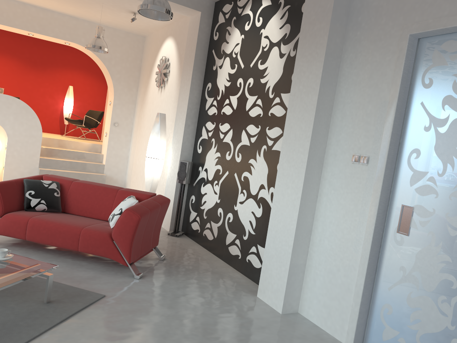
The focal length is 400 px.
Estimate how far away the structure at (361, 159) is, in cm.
325.4
